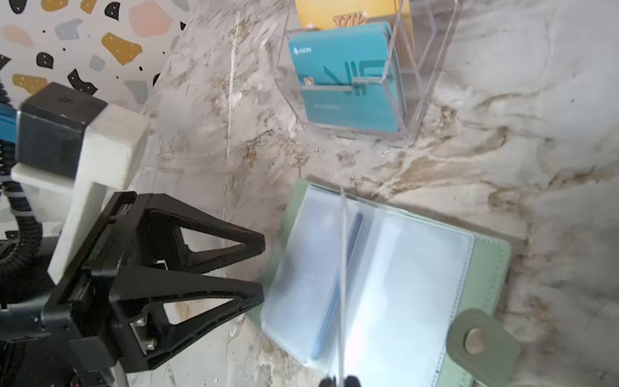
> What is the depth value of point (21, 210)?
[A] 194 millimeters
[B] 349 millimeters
[A]
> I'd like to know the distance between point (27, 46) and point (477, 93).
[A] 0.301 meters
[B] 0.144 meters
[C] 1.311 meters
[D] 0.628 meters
[D]
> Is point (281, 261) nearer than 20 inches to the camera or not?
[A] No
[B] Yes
[B]
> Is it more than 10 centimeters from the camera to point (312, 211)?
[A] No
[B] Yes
[B]
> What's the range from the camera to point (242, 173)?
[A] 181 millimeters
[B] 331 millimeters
[B]
